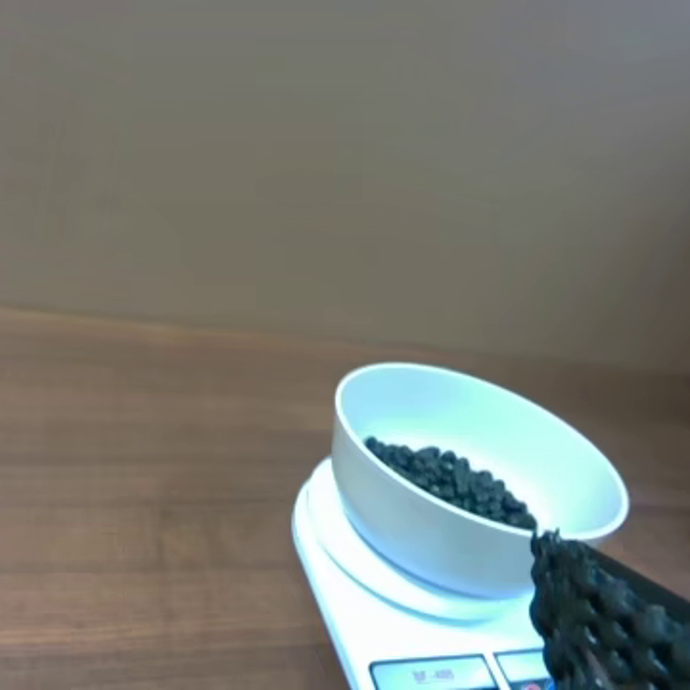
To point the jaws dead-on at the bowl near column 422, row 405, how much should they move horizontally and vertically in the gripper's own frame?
11.6 cm to the right and 15.6 cm down
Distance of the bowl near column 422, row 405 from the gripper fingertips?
35.8 cm
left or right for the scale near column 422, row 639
Right
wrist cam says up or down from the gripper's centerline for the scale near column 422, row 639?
Down
